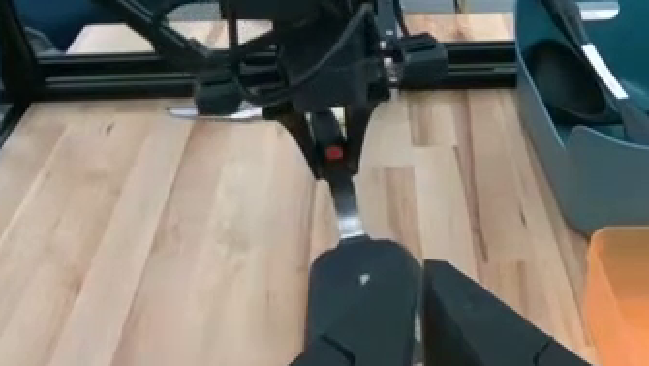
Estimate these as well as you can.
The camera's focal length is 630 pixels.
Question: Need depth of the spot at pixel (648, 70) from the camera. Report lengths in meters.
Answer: 0.642

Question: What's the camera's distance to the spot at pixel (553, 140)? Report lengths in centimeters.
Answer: 52.0

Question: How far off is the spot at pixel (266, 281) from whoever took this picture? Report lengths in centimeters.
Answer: 50.9

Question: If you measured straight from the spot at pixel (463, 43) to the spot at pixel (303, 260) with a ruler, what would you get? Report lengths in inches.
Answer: 14.2

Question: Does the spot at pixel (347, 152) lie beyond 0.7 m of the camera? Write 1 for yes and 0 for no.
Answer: 0

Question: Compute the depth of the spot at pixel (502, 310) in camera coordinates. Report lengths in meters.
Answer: 0.081

